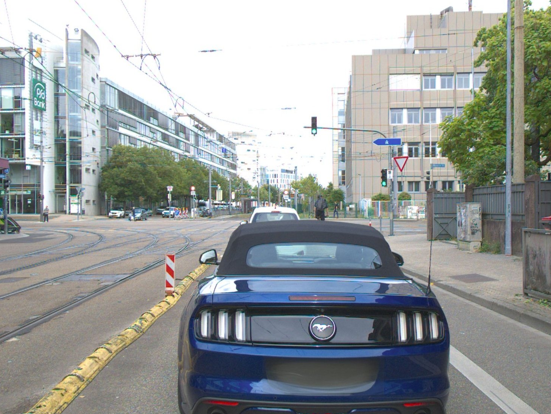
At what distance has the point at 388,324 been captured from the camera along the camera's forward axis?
3584 millimetres

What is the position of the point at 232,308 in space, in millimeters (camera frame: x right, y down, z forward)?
(-263, 585, 3701)

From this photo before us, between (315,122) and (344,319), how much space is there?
2614 cm

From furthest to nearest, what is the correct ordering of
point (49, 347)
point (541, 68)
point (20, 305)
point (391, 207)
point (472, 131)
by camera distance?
point (391, 207)
point (472, 131)
point (541, 68)
point (20, 305)
point (49, 347)

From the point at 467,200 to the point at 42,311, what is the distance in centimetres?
1404

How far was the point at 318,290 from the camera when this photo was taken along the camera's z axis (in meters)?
3.76

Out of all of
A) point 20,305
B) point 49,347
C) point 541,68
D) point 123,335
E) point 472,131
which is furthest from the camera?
point 472,131

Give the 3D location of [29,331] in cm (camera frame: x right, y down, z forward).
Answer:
(-300, 145, 753)

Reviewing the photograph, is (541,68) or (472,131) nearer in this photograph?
(541,68)

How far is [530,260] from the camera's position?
9.38m

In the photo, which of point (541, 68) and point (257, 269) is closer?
point (257, 269)

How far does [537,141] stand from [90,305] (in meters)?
25.9

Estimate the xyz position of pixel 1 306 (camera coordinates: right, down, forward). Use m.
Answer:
(-4.20, 1.45, 9.46)

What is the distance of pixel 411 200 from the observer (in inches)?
2719

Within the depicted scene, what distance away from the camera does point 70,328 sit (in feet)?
25.3

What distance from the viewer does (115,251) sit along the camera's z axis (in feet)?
68.5

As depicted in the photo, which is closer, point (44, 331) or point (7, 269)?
point (44, 331)

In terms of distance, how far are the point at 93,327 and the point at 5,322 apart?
1302 mm

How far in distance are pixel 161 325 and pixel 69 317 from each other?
59.0 inches

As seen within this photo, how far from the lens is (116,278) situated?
43.0 feet

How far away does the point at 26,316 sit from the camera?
8.61 meters

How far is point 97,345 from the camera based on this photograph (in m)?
6.87

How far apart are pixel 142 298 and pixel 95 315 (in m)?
1.60
